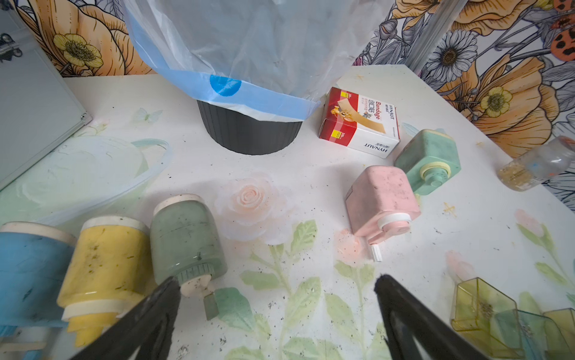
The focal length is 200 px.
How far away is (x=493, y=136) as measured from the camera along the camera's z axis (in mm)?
506

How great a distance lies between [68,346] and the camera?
0.607ft

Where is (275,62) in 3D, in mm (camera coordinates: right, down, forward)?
(-6, -105, 203)

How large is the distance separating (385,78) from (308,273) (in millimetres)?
546

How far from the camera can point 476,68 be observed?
1.696ft

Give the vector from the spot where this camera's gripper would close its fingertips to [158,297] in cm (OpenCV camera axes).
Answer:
(-4.9, -0.5, -1.5)

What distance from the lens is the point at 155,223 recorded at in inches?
7.10

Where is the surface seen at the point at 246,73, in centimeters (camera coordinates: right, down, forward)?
(-3.6, -9.8, 21.2)

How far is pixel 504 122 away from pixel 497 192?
0.743 ft

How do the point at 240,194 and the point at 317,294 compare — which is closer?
the point at 317,294

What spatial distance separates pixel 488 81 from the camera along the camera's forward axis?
49.8 cm

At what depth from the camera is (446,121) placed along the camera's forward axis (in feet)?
1.589

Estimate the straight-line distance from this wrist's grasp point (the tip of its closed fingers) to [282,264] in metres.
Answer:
0.165

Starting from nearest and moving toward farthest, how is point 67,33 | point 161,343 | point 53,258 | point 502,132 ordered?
point 161,343 → point 53,258 → point 67,33 → point 502,132

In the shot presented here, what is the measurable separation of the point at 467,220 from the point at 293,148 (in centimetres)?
30.8

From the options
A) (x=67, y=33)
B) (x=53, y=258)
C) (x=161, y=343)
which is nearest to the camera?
(x=161, y=343)

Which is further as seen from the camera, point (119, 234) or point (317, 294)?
point (317, 294)

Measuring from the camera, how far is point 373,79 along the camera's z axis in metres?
0.554

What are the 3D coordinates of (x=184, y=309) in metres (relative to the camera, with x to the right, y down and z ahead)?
(-0.102, 0.133, 0.213)

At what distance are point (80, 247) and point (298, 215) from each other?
226mm

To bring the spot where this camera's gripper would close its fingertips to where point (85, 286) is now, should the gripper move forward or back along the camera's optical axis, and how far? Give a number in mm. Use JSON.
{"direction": "forward", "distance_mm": 48}

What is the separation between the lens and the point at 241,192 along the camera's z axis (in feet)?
0.984

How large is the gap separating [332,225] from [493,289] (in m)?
0.197

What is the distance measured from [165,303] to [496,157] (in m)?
0.620

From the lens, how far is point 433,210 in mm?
331

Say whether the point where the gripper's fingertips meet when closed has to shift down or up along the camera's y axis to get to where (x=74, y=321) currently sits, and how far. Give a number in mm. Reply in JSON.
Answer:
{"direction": "down", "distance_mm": 47}

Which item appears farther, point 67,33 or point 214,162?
point 67,33
